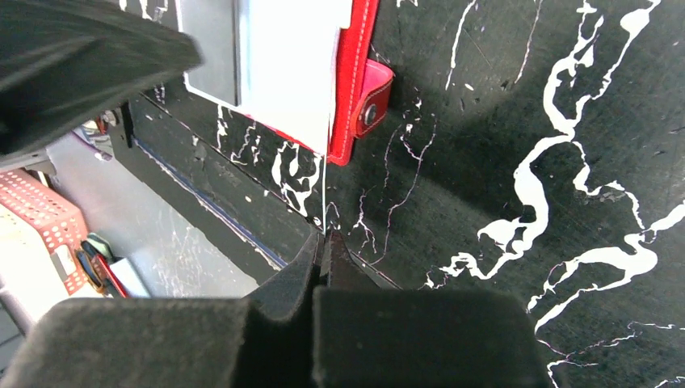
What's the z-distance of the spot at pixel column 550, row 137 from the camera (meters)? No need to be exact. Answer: Approximately 0.14 m.
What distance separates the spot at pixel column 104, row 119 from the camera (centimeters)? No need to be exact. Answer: Approximately 39 cm.
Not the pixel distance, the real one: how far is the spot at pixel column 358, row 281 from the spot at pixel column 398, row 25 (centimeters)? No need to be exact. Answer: Approximately 13 cm.
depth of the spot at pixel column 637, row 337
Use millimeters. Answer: Approximately 155 mm.
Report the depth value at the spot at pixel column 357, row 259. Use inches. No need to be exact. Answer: Approximately 10 in.
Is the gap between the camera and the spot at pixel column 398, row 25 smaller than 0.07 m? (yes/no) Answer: No.
